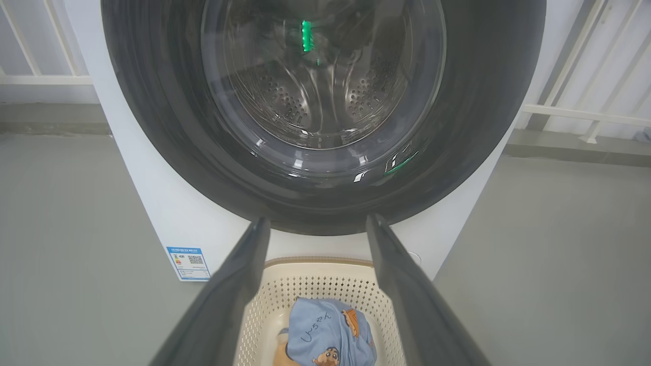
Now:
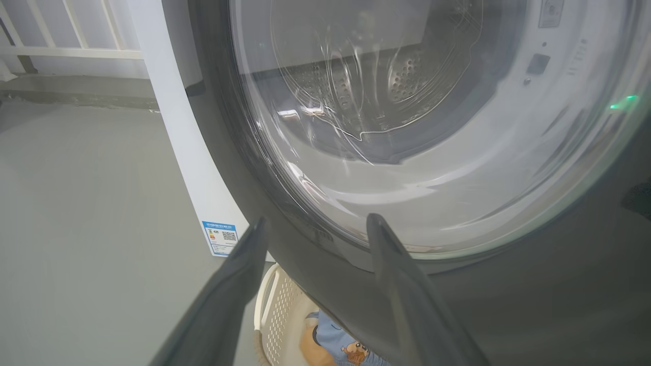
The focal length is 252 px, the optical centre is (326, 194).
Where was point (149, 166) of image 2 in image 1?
[110, 194]
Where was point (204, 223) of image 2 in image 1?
[169, 249]
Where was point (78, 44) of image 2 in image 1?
[30, 72]
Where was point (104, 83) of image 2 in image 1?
[58, 110]
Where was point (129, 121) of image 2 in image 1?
[88, 148]
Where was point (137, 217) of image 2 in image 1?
[97, 248]
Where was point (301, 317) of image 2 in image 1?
[274, 335]
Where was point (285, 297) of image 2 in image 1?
[256, 315]
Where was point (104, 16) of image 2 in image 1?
[58, 43]
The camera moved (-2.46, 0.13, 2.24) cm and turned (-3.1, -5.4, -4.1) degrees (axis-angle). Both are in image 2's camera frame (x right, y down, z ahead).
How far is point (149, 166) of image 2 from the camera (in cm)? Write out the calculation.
Same point in image 1: (110, 194)
Lens distortion: small
Corrected for the turn = (110, 194) rotated by (3.1, 5.4, 4.1) degrees = (149, 167)
Parallax in y = 167 - 166 = 1 px, too small to triangulate
Estimated depth ~ 84.9 cm
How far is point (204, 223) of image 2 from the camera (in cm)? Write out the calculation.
Same point in image 1: (169, 249)
Lens distortion: small
Corrected for the turn = (169, 249) rotated by (3.1, 5.4, 4.1) degrees = (199, 223)
Parallax in x = 199 - 204 = -5 px, too small to triangulate
Estimated depth ~ 50.3 cm
